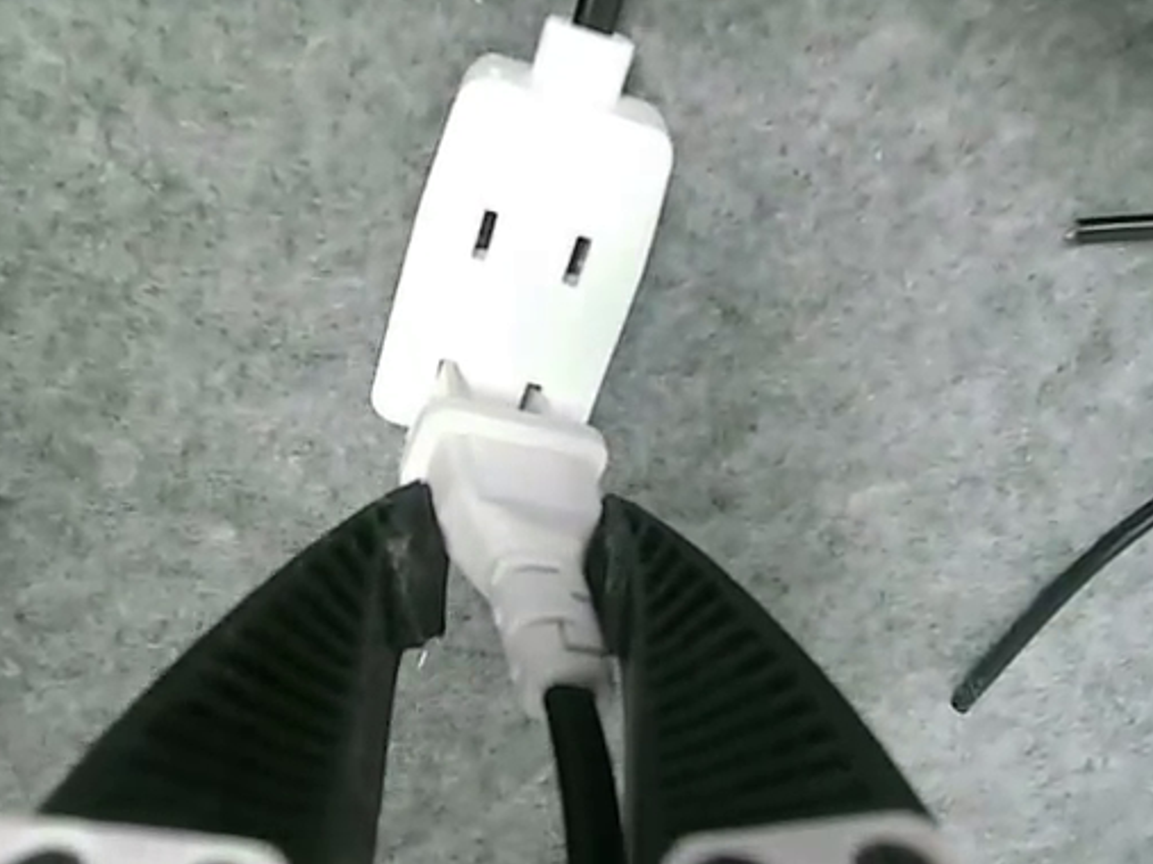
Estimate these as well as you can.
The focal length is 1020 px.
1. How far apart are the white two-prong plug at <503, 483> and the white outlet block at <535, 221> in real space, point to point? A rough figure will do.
around 0.03 m
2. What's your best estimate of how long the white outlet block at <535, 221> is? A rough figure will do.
around 0.05 m
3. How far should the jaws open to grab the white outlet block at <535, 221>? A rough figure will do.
around 0.03 m
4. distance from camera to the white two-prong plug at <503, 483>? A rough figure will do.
around 0.12 m
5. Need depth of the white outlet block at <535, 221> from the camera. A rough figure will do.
around 0.13 m
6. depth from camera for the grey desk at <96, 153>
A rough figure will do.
around 0.13 m
